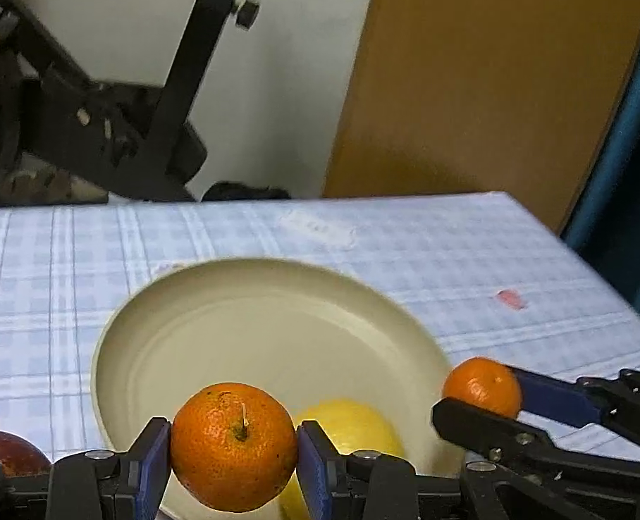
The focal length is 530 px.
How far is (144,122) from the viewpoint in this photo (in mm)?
987

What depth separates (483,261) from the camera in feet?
1.554

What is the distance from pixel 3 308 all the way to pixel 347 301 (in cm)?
21.8

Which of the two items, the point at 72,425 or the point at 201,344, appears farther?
the point at 201,344

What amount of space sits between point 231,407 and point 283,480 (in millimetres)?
25

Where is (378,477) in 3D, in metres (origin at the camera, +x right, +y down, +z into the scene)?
(0.012, 0.041, 0.096)

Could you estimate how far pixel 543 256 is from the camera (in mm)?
523

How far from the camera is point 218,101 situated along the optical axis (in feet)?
4.074

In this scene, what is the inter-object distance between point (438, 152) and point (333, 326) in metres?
0.362

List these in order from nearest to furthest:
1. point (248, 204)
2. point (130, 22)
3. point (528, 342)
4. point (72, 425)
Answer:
point (72, 425) < point (528, 342) < point (248, 204) < point (130, 22)

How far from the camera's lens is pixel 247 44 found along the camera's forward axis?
1.169 m

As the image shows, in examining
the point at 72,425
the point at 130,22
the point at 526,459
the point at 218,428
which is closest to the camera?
the point at 218,428

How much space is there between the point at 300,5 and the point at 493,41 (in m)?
0.711

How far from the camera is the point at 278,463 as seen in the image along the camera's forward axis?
13.7 centimetres

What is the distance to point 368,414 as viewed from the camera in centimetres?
21.6

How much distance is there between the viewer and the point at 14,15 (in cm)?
84.5

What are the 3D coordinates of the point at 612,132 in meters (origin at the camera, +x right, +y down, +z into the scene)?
(0.367, -0.162, 0.577)

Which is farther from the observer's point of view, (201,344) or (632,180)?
(632,180)

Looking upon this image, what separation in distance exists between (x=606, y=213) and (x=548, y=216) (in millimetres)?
82

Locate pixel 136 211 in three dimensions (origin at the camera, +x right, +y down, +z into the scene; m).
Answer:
(-0.145, -0.040, 0.407)

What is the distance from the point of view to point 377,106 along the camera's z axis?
23.53 inches

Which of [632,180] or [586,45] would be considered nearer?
[586,45]

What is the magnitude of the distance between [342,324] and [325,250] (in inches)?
3.82
